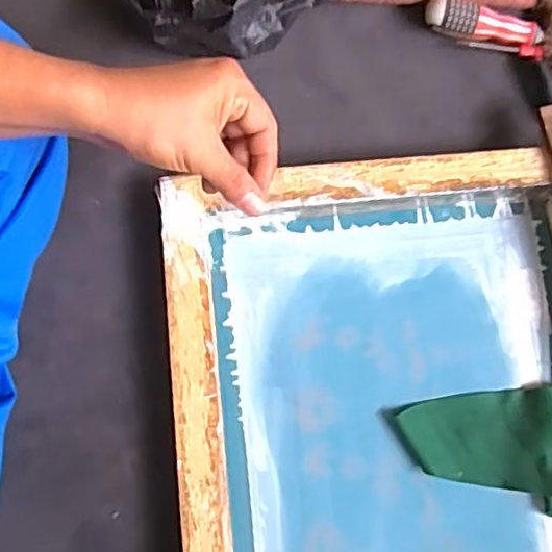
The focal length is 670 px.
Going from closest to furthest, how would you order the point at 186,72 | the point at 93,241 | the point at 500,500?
the point at 186,72
the point at 500,500
the point at 93,241

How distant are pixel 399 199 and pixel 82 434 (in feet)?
1.097

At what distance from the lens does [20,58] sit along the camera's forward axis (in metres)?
0.400

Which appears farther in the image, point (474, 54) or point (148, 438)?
point (474, 54)

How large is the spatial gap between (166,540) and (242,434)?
100 mm

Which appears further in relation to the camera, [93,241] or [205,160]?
[93,241]

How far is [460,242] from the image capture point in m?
0.592

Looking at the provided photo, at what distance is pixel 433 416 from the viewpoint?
56.0 centimetres

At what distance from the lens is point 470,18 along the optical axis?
2.010 feet

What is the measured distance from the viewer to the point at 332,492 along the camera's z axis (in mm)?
548

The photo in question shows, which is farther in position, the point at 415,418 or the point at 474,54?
the point at 474,54

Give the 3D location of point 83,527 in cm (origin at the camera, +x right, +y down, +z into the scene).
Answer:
(-15.1, 20.0, 54.5)

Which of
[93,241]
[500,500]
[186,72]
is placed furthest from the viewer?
[93,241]

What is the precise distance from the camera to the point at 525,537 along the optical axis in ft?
1.753

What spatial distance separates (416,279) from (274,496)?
0.721 feet

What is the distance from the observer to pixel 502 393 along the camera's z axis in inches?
22.07

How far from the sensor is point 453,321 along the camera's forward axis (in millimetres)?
579

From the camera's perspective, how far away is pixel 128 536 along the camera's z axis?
54.3 cm

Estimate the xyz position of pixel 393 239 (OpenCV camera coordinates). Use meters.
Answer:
(0.107, -0.033, 0.595)

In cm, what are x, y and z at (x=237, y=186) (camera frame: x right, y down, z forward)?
(-2.4, -6.1, 45.6)

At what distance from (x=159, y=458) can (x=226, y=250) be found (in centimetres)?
18.2

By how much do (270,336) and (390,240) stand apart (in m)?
0.137
